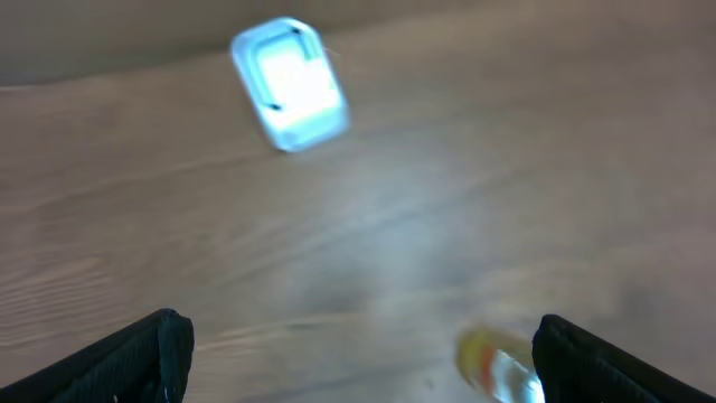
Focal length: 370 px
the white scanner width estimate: 4 in
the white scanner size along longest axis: 6 in
